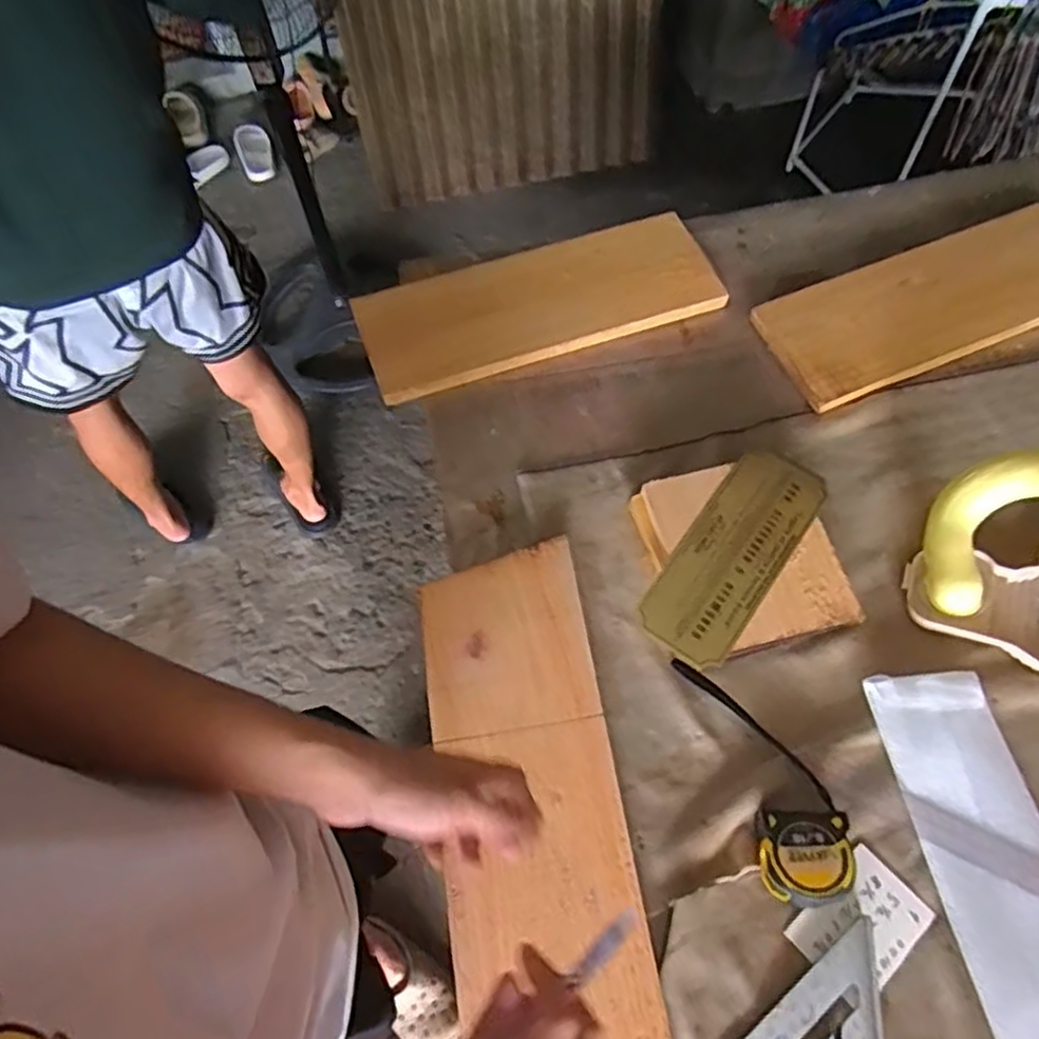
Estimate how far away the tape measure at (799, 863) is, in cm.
56.5
